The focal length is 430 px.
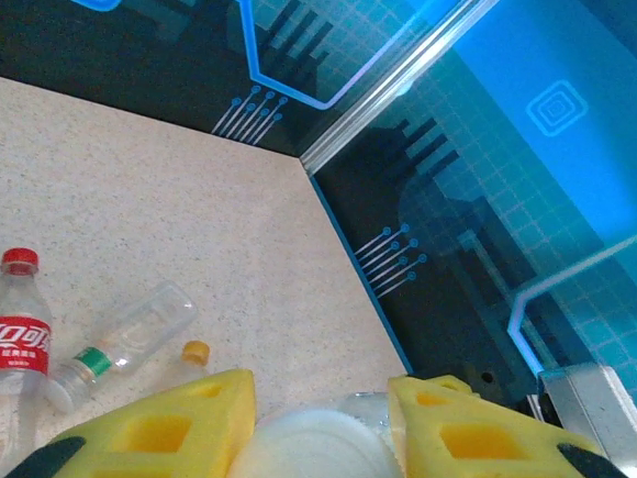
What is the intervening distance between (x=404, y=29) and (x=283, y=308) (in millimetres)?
567

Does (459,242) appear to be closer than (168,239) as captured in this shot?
No

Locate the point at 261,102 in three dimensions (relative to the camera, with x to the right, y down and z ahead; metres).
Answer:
(-0.109, -0.261, 0.817)

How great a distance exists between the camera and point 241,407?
0.238 feet

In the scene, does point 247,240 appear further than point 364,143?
No

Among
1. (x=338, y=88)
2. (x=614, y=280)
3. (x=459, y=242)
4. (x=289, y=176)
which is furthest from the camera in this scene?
(x=289, y=176)

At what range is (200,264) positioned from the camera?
2.030 feet

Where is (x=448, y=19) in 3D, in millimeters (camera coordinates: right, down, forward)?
(249, -420, 816)

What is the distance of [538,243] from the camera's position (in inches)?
28.83

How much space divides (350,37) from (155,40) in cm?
34.3

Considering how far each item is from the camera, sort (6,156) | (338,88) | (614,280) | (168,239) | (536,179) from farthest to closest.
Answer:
1. (338,88)
2. (536,179)
3. (614,280)
4. (168,239)
5. (6,156)

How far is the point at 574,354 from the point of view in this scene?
69.3cm

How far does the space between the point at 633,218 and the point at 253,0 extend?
25.95 inches

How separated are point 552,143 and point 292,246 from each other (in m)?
0.48

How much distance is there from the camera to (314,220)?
0.92m

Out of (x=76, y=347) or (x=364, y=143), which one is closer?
(x=76, y=347)

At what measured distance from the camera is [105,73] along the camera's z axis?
0.62 meters

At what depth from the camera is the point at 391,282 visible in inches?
35.81

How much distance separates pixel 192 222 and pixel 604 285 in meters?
0.65

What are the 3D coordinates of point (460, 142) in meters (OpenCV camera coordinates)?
(0.273, -0.186, 0.824)

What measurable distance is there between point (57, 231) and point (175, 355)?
0.20 m

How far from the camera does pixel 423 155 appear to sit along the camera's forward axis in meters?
0.87

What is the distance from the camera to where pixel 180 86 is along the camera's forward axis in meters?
0.70
